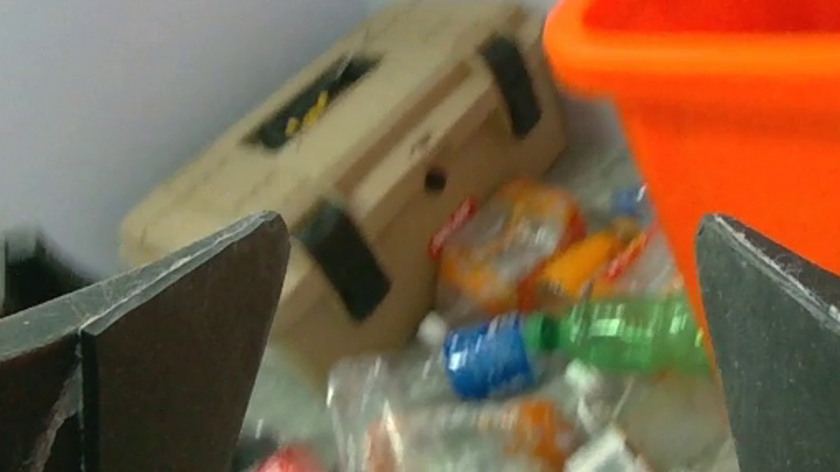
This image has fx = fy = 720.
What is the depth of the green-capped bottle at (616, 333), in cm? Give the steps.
Physical span ≈ 5.6 cm
Opposite edges: (616, 298), (616, 372)
Span in the image = 372 − 298 = 74 px
Distance from the camera = focal length × physical span / span in the image = 720 × 5.6 / 74 = 54.5 cm
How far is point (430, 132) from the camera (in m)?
0.67
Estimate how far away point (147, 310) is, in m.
0.09
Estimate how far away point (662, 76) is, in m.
0.28
